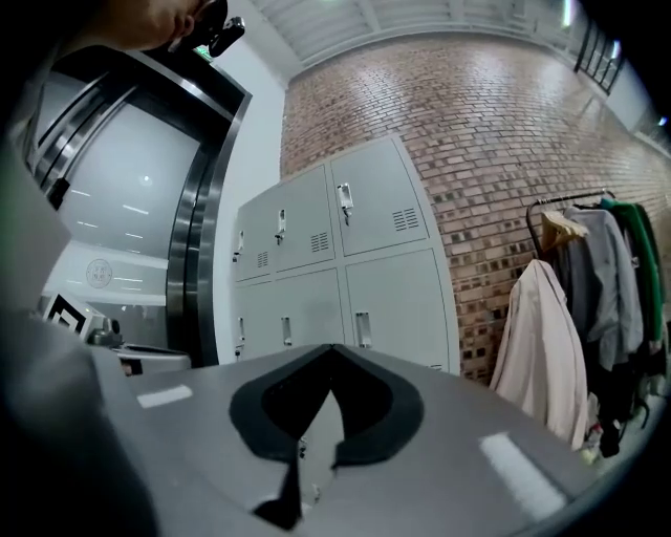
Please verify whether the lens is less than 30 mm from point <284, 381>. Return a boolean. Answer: False
